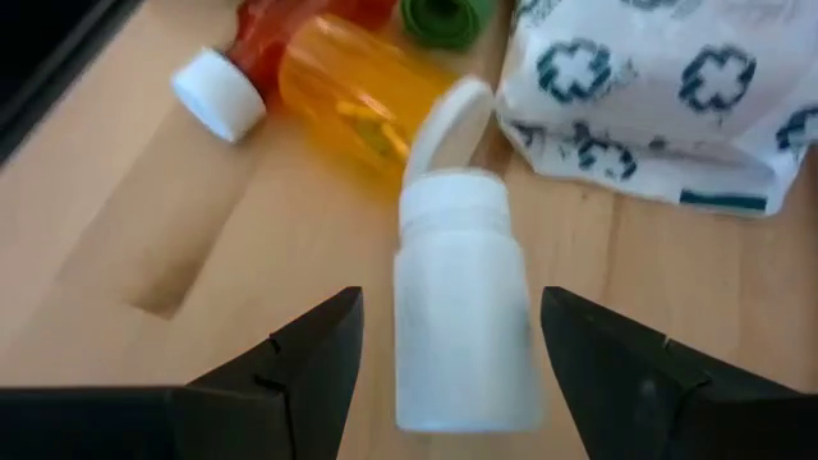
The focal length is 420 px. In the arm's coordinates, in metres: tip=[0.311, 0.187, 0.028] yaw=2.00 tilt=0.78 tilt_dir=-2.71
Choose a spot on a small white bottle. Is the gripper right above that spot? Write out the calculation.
Small white bottle: at (462, 307)
Spot straight below the gripper: (449, 306)
Gap right in the picture ≈ 0.003 m
Gap up in the picture ≈ 0.000 m
Picture right, in the arm's axes = (cos(yaw), sin(yaw)) = (cos(2.00), sin(2.00)) = (-0.416, 0.909)
Picture up, in the arm's axes = (-sin(yaw), cos(yaw)) = (-0.909, -0.416)
Move = gap right * picture right + gap up * picture up = 0.003 * (-0.416, 0.909) + 0.000 * (-0.909, -0.416) = (-0.001, 0.003) m
Goal = tip + move = (0.311, 0.187) + (-0.001, 0.003) = (0.310, 0.190) m
Distance to move = sqrt((-0.001)^2 + 0.003^2) = 0.003 m
Lined up (within 0.02 m)? 0.003 < 0.02, so yes
